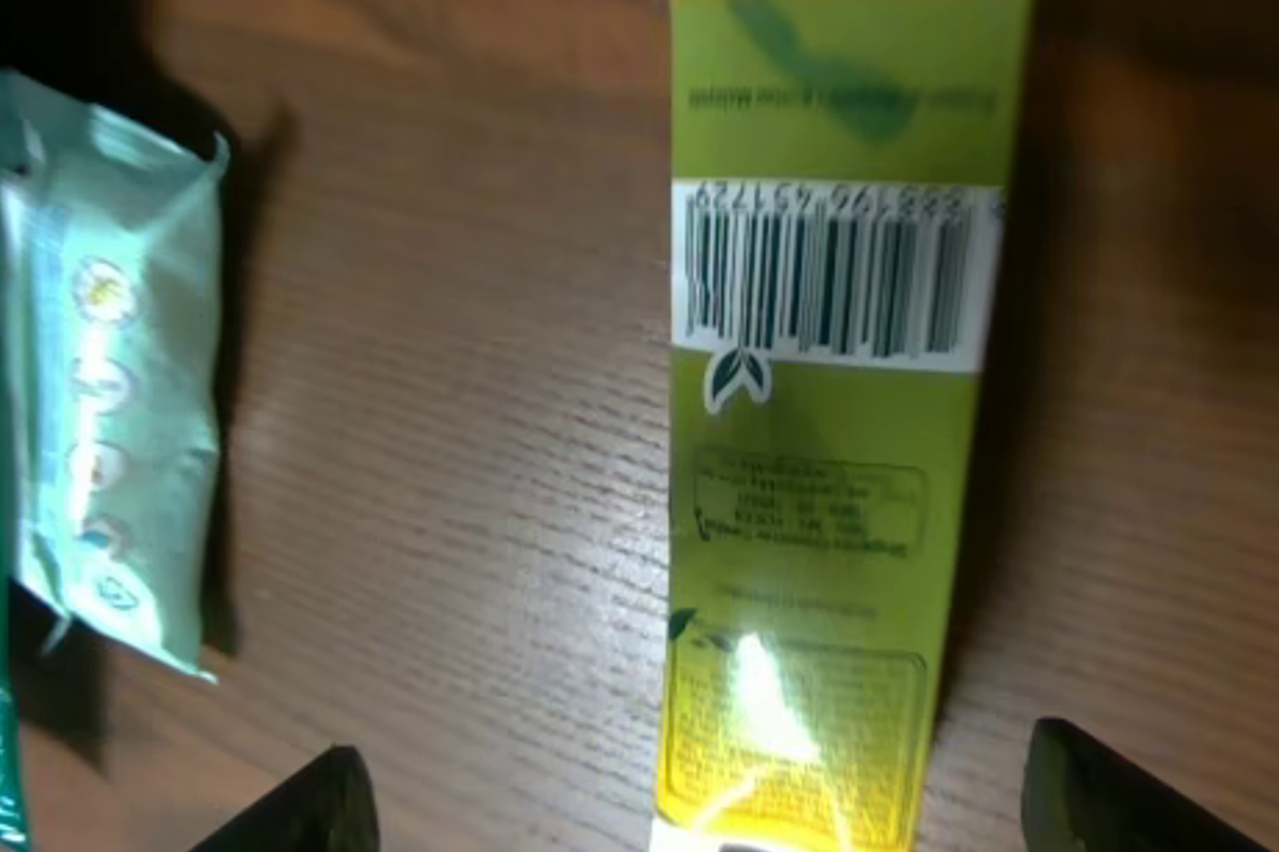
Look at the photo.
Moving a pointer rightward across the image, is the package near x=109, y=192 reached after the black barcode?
No.

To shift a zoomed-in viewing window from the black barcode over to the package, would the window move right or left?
Left.

